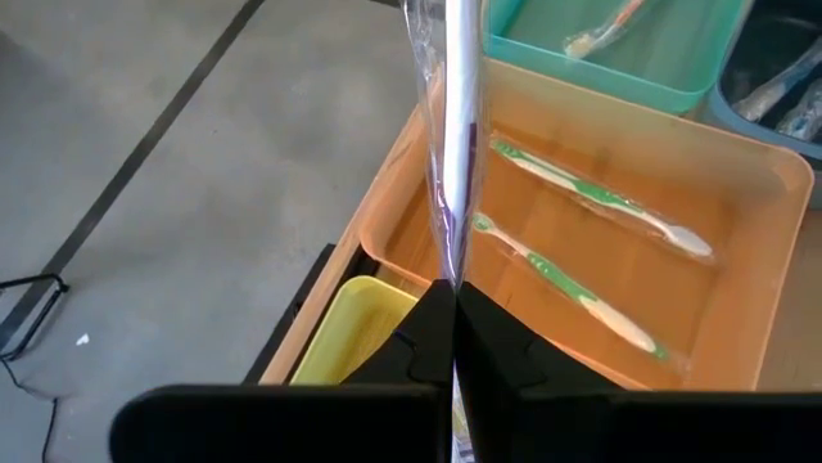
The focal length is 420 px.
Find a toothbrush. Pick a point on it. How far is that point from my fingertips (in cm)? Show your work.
Where the fingertips would meet: pixel (452, 307), depth ≈ 11.0 cm
Toothbrush: pixel (681, 237), depth ≈ 30.9 cm
Ahead = object depth − fingertip depth = 30.9 − 11.0 = 19.9 cm
Right of the fingertips ≈ 19.0 cm
Down from the fingertips ≈ -1.7 cm
Total distance = √(ahead² + right² + down²) = √(19.9² + 19.0² + (-1.7)²) = 27.6 cm
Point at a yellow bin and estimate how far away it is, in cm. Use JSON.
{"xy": [369, 308], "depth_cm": 31.5}
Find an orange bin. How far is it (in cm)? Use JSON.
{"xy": [726, 184], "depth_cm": 31.1}
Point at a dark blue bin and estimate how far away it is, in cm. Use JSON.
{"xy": [784, 25], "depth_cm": 36.3}
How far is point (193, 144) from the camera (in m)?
1.53
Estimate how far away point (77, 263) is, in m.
1.41
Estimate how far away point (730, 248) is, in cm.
31.2
